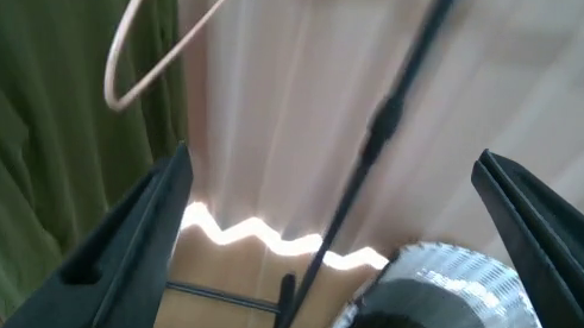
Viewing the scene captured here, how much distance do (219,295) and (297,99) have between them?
608 millimetres

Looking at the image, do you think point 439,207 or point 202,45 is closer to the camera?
point 202,45

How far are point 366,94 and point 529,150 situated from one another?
1.315 feet

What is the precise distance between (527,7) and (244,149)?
607 millimetres

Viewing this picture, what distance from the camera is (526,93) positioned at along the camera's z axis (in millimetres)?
731

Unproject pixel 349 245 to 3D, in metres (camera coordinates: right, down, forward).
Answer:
(0.177, 0.252, 1.179)

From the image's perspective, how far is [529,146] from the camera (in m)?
0.827

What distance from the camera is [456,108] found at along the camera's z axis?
771 mm

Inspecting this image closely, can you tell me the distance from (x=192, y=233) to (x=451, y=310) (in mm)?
746

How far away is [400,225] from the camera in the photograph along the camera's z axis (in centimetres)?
107.5

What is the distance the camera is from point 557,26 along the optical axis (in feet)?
2.052

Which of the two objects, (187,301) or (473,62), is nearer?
(473,62)

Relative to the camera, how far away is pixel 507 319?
2.392ft

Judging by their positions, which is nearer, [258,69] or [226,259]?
[258,69]

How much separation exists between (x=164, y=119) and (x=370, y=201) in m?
0.550

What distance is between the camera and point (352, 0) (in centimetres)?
62.1

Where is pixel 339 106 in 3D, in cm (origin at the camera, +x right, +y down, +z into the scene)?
(9.8, -11.7, 79.3)

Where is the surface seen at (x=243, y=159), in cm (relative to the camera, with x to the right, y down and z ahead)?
(-11.5, -0.9, 93.4)

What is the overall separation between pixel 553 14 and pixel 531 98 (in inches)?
6.90

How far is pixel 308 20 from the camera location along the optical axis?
2.136ft

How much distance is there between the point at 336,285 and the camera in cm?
116.5
